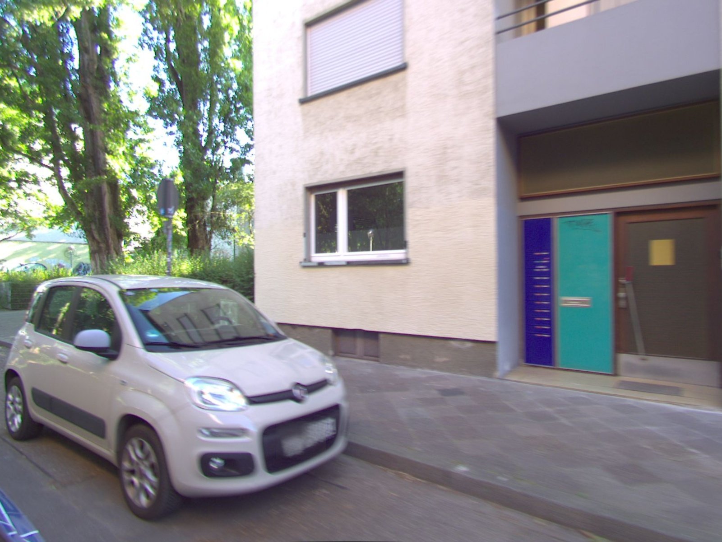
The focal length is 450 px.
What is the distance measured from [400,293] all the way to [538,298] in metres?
1.88

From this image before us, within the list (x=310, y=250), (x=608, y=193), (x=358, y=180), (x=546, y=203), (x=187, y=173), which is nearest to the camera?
(x=608, y=193)

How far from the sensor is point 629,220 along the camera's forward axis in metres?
5.65

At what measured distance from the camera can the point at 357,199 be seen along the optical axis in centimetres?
1044

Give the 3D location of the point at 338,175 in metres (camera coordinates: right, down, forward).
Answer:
(-0.37, -1.49, 7.20)

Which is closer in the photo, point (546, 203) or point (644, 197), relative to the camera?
point (644, 197)

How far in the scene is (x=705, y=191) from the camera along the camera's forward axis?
5.16 m

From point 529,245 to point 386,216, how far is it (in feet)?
18.2

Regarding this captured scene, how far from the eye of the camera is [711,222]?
5.16m

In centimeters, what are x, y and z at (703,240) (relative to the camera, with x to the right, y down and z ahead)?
(391, -34, 524)

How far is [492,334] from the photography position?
571 centimetres

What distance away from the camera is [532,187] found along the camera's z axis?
6238mm

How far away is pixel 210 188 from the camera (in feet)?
54.9

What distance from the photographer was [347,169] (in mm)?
7104

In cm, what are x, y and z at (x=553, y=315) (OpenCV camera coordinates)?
(259, 58, 612)

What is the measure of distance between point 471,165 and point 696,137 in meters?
2.47

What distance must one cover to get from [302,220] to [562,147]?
13.5ft

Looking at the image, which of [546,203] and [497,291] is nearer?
[497,291]

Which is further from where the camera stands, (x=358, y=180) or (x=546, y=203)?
(x=358, y=180)

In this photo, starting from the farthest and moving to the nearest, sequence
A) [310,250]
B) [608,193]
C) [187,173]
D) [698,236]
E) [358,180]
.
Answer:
[187,173] > [310,250] > [358,180] > [608,193] > [698,236]

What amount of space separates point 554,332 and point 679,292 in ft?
4.85

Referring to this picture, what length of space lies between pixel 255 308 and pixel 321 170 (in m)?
3.79

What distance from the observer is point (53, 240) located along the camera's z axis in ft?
114
